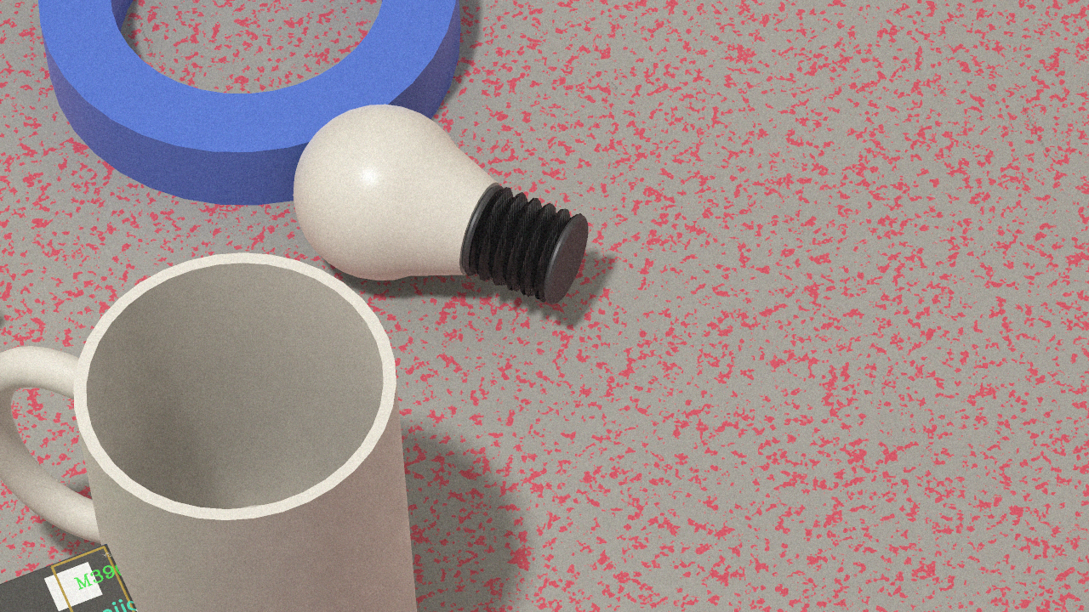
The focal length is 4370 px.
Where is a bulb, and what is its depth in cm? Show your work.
Location: (426, 208)
Opposite edges: (295, 180), (586, 220)
Apparent size = √((586 - 295)² + (220 - 180)²) = 294 px
Real size ≈ 7.8 cm
Distance from the camera = focal length × real size / apparent size = 4370 × 7.8 / 294 = 115.9 cm
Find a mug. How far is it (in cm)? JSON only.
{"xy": [231, 431], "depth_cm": 110.2}
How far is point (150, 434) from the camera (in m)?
1.083
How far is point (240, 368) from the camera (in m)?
1.080
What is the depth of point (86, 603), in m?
0.910
